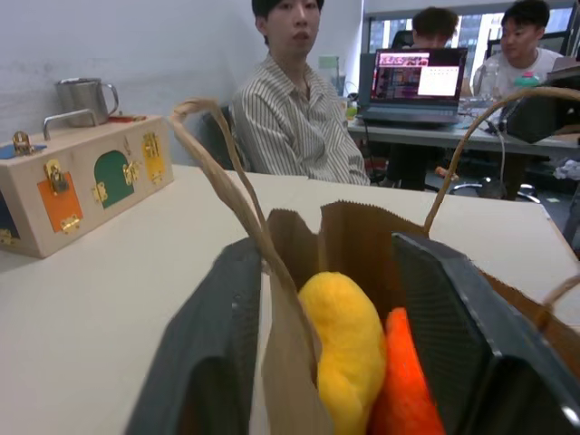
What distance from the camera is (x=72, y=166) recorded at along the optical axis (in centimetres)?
58.9

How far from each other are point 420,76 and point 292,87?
570mm

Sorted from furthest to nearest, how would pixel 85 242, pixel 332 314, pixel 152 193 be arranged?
pixel 152 193 > pixel 85 242 > pixel 332 314

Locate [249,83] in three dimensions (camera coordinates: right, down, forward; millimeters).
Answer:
(-113, -362, 955)

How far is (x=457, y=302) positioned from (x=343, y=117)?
1.159m

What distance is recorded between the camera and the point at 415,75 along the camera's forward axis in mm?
1303

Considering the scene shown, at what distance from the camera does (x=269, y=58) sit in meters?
1.007

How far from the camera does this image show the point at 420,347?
84mm

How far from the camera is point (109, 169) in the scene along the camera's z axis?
67.3 cm

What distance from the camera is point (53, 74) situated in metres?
0.760

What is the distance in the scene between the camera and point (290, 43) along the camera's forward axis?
3.140 feet

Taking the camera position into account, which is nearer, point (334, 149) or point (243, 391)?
point (243, 391)

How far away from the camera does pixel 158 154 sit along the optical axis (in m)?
0.824

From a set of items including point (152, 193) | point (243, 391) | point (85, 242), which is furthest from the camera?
point (152, 193)

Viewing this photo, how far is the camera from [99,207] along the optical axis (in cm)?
65.9

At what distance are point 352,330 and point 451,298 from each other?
128 mm

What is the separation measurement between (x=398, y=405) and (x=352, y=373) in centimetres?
3.3

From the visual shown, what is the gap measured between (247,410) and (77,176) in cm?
64.8

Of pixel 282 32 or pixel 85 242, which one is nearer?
pixel 85 242

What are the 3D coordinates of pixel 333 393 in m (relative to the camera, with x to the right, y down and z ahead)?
(0.020, 0.082, 0.168)

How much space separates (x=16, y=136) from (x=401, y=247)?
2.224 ft

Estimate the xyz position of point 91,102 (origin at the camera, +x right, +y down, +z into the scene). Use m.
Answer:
(-0.431, -0.250, 0.761)

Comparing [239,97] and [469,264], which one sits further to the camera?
[239,97]
